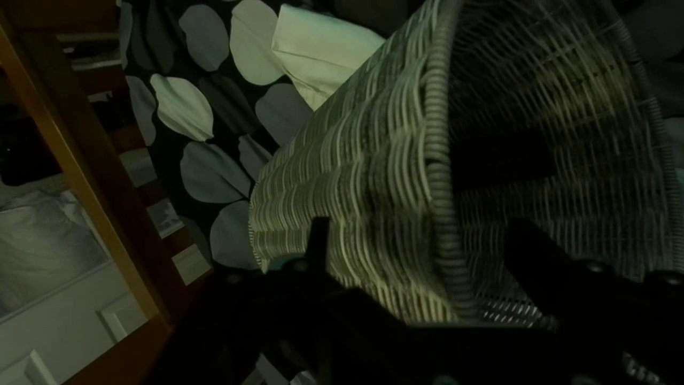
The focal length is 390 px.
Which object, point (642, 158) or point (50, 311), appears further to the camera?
point (50, 311)

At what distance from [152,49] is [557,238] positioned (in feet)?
1.889

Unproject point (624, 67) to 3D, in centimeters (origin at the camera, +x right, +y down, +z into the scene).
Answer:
(21.1, -9.6, 29.7)

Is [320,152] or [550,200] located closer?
[320,152]

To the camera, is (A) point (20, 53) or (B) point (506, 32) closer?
(B) point (506, 32)

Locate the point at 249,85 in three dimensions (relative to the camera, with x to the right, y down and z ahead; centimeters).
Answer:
(-12.0, -13.7, 49.6)

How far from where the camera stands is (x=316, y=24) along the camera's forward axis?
0.385 meters

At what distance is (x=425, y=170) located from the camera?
148 millimetres

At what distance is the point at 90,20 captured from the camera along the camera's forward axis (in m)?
0.635

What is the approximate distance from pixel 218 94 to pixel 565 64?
16.14 inches

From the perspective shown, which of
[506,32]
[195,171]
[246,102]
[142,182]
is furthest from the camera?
[142,182]

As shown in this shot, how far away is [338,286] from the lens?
0.103m

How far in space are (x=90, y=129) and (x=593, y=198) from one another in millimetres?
679

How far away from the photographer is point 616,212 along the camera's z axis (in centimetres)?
33.0

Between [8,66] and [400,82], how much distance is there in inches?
25.68

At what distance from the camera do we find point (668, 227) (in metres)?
0.307

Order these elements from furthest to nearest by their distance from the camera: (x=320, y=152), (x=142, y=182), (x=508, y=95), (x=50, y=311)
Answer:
(x=50, y=311) > (x=142, y=182) > (x=508, y=95) > (x=320, y=152)

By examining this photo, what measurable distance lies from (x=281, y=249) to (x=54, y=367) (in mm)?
1515

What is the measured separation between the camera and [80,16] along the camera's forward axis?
62.2 centimetres

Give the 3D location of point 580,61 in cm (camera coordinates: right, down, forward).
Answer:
(18.3, -10.3, 30.6)

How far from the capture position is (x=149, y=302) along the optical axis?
0.703 meters

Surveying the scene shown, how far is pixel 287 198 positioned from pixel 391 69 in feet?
0.414

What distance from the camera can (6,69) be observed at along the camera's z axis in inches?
22.54
